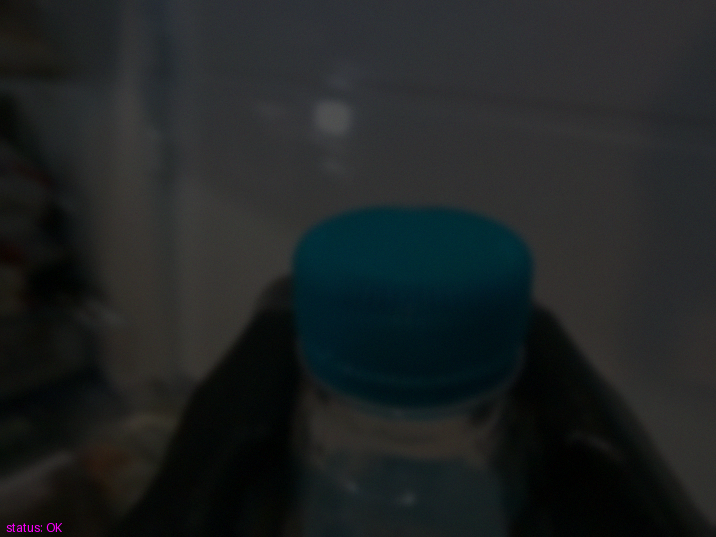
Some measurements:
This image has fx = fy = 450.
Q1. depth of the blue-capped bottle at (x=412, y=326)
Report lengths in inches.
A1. About 2.1in

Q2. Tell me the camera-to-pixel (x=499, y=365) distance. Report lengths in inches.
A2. About 2.4in

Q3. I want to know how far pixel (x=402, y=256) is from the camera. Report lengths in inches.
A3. About 2.4in

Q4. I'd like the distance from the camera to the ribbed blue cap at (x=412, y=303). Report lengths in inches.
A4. About 2.2in

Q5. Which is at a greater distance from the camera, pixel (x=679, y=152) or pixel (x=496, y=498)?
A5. Pixel (x=679, y=152)

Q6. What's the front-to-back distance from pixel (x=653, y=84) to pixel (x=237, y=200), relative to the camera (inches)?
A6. About 7.4in

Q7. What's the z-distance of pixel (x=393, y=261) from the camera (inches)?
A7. About 2.4in

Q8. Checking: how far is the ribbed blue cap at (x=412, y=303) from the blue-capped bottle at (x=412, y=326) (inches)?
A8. About 0.1in

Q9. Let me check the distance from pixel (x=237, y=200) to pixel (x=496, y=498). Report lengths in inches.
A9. About 12.4in

